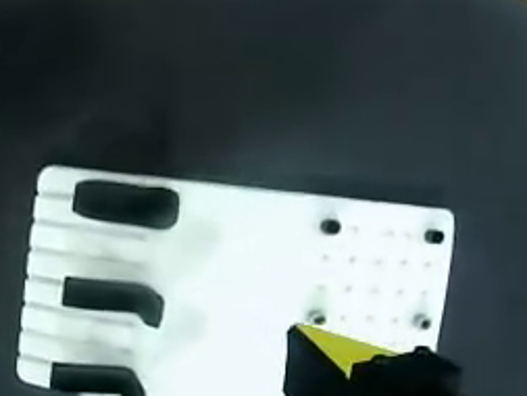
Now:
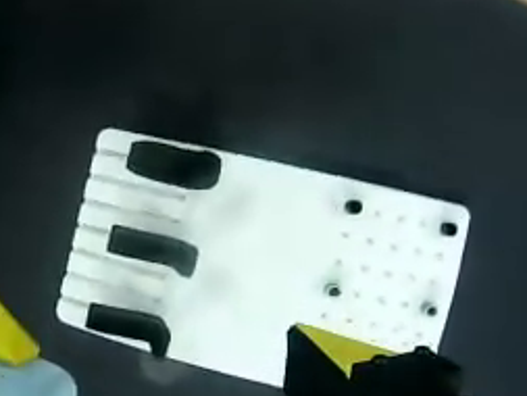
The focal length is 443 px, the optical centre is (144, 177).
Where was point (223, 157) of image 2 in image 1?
[181, 190]
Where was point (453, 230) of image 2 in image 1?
[439, 237]
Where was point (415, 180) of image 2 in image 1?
[391, 188]
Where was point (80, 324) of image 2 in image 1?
[44, 383]
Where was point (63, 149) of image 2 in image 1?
[3, 193]
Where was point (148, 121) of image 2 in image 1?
[93, 154]
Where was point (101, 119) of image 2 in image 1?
[40, 156]
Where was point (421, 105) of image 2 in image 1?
[392, 107]
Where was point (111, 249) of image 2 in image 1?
[67, 301]
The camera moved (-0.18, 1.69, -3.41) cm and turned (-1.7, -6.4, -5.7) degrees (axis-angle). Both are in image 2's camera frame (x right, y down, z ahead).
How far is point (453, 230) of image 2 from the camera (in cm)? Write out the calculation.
In image 1: (439, 237)
Lens distortion: too large to triangulate
Depth by eye ≈ 25.9 cm
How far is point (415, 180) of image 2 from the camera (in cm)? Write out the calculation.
In image 1: (391, 188)
Lens distortion: too large to triangulate
Depth by eye ≈ 28.3 cm
